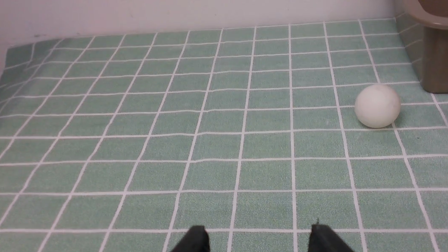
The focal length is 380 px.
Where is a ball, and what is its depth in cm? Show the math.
Location: (377, 105)
Endpoints: (377, 84), (377, 128)
Size in the image = 128 - 84 = 44 px
Actual size ≈ 4.1 cm
Depth = focal length · actual size / size in the image = 380 · 4.1 / 44 = 35.4 cm
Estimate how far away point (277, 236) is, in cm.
28.4
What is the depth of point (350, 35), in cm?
51.4
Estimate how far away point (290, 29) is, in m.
0.544
